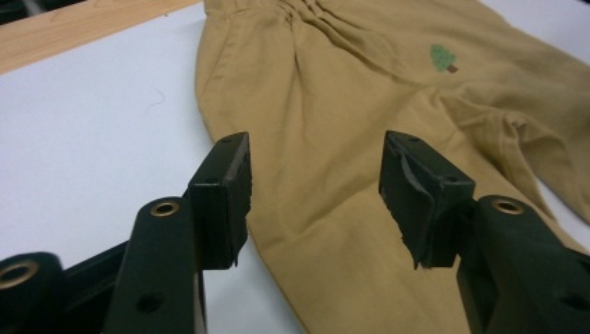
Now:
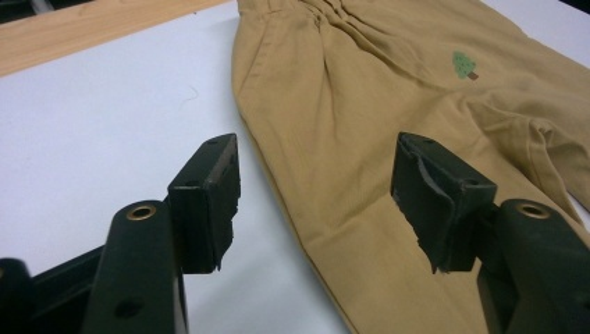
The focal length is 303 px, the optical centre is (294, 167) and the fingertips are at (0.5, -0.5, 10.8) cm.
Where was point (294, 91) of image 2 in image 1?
[260, 92]
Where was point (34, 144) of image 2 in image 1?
out of view
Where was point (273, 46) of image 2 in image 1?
[238, 46]
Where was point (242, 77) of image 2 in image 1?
[205, 79]
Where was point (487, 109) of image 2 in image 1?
[461, 103]
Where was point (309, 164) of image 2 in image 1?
[274, 167]
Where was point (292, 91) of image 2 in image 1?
[259, 92]
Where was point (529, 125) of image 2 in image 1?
[502, 119]
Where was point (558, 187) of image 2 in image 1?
[530, 182]
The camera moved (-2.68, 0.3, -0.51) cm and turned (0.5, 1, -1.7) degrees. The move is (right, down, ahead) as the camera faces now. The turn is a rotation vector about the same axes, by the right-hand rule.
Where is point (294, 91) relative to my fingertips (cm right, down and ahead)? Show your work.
Match in image 1: (260, 92)
Lens distortion: small
Without the rotation = (260, 92) rotated by (-0.5, -1, 1.7) degrees = (257, 94)
Disparity in x = 257 − 294 = -37 px
Pixels from centre = 257 − 294 = -37 px
Depth = (focal length × move right − pixels from centre × move ahead) / disparity = (303 × (-2.68) − (-37) × (-0.51)) / (-37) = (-812.04 − 18.87) / (-37) = -830.91 / (-37) = 22.5 cm
Right of the camera = (x − centre x) × depth / focal length = (294 − 294) × 22.5 / 303 = 0.0 cm
Down from the camera = (y − centre y) × depth / focal length = (91 − 167) × 22.5 / 303 = -5.6 cm
From the fingertips = (right, down, depth) − fingertips = (0.0, -5.6, 22.5) − (0.5, -0.5, 10.8) = (-0.5, -5.1, 11.7) cm
Between the fingers? no
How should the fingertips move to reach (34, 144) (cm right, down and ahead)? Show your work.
Match in image 1: out of view, so can't triangulate
Depth ≈ 18.8 cm
Right of the camera ≈ -16.4 cm
Down from the camera ≈ -1.5 cm
From the fingertips = (right, down, depth) − fingertips = (-16.4, -1.5, 18.8) − (0.5, -0.5, 10.8) = (-16.9, -1.0, 8.0) cm
Between the fingers? no
